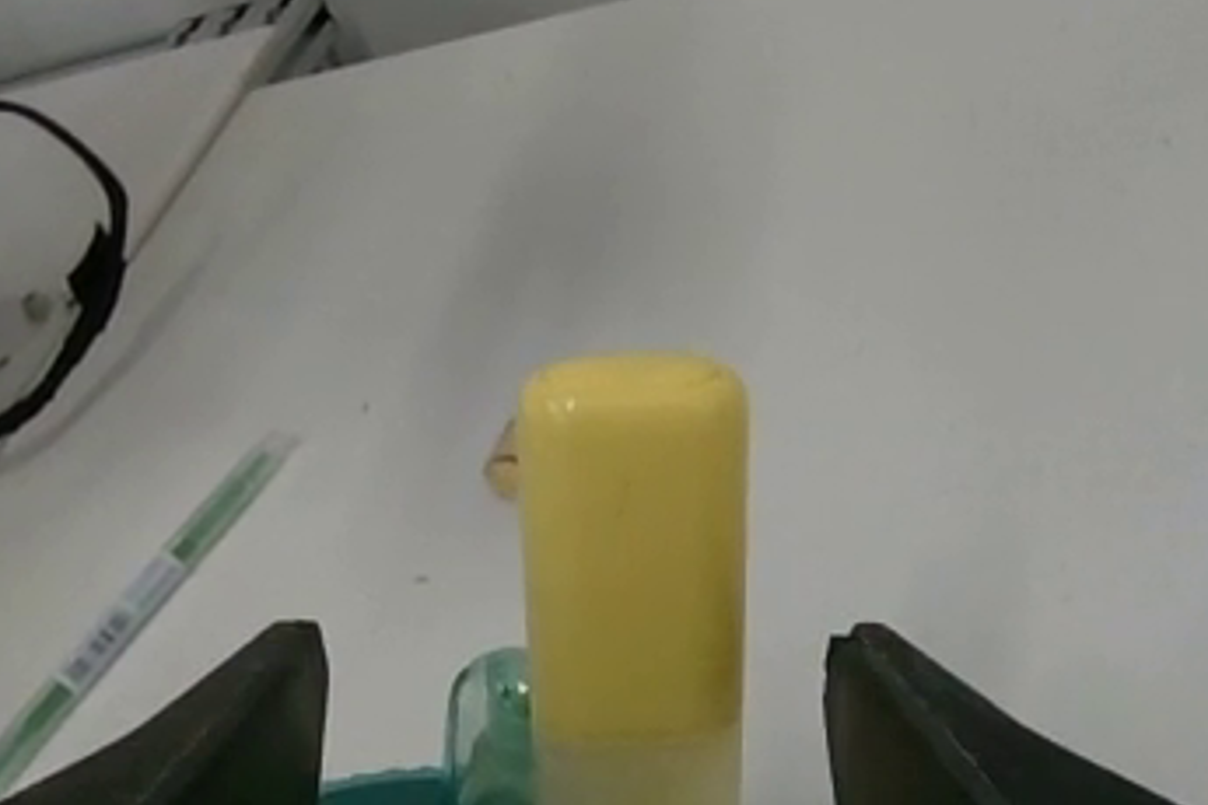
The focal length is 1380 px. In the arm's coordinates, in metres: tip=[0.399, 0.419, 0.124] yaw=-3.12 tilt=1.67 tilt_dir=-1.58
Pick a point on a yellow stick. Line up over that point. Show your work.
Yellow stick: at (635, 768)
Going straight down, the gripper lands at: (574, 665)
Error right in the picture ≈ 0.004 m
Error up in the picture ≈ -0.009 m
Picture right, in the arm's axes = (cos(yaw), sin(yaw)) = (cos(-3.12), sin(-3.12)) = (-1.000, -0.022)
Picture up, in the arm's axes = (-sin(yaw), cos(yaw)) = (0.022, -1.000)
Move = error right * picture right + error up * picture up = 0.004 * (-1.000, -0.022) + (-0.009) * (0.022, -1.000) = (-0.004, 0.009) m
New position = tip + move = (0.399, 0.419) + (-0.004, 0.009) = (0.395, 0.428) m
Distance to move = sqrt((-0.004)^2 + 0.009^2) = 0.010 m
Lined up before moving (within 0.02 m)? 0.010 < 0.02, so yes
